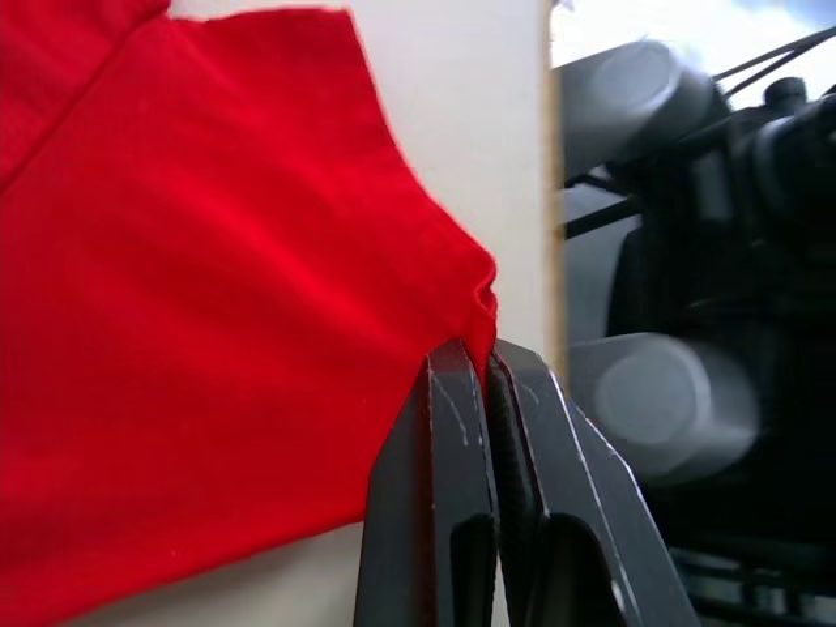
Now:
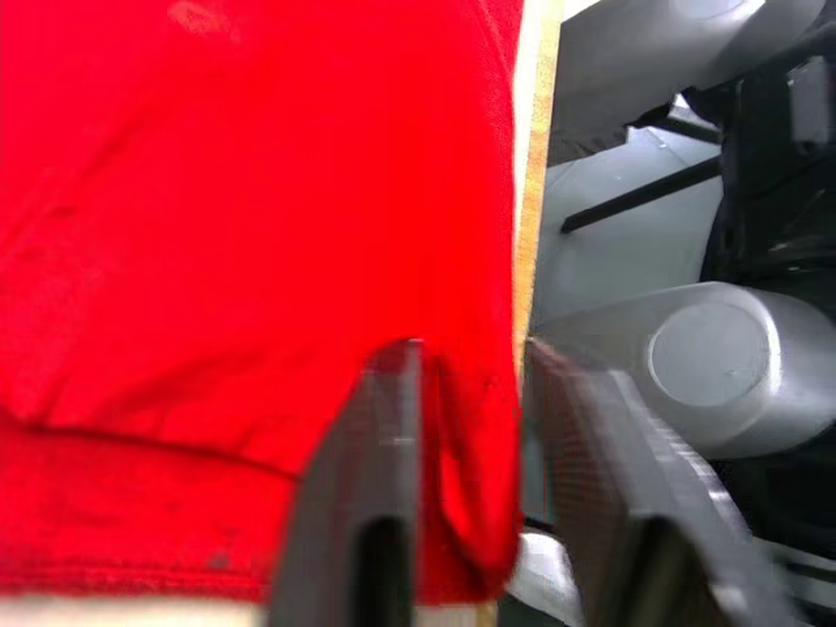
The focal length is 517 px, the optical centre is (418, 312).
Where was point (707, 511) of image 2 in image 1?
on the gripper
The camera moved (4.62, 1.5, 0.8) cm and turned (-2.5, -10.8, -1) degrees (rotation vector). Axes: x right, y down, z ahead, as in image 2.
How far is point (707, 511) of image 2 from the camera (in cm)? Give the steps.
In image 1: it moves with the camera, so can't triangulate
Depth ≈ 6.0 cm
